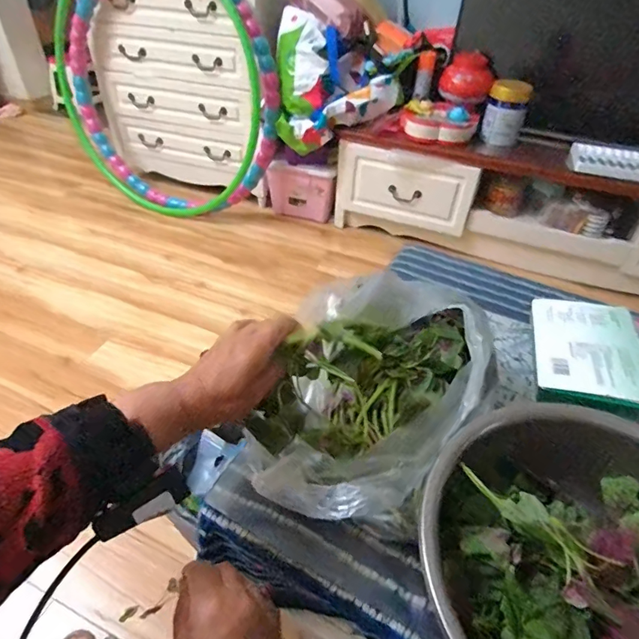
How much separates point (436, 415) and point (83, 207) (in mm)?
1926

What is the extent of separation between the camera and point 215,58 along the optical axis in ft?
5.50

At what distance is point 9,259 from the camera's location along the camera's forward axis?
160.0 cm

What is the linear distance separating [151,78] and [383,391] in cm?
182.6

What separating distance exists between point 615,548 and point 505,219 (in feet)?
4.82

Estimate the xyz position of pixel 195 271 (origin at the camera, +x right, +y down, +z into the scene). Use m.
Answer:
(-0.487, -0.187, 1.745)

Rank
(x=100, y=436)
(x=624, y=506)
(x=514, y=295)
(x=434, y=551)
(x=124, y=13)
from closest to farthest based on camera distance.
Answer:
(x=100, y=436) → (x=434, y=551) → (x=624, y=506) → (x=514, y=295) → (x=124, y=13)

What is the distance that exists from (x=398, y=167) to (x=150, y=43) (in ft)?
3.55

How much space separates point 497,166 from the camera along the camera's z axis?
154.1 cm

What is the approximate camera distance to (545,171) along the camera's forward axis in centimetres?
153.0

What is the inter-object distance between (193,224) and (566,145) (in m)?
1.42

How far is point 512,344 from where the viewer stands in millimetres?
684

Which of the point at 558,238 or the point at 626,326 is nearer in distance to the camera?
the point at 626,326

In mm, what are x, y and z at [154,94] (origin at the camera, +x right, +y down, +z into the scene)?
(-688, -938, 1858)

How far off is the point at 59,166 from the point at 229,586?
2567 millimetres

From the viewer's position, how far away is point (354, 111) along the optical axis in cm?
156.4

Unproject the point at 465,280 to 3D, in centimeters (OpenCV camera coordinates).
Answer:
(26.7, -7.1, 81.4)

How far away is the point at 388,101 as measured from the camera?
1.57 m

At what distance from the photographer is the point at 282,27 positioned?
5.162 feet

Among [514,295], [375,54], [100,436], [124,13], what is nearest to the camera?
[100,436]

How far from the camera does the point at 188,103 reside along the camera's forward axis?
1.84 meters

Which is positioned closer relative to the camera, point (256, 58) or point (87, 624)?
point (87, 624)
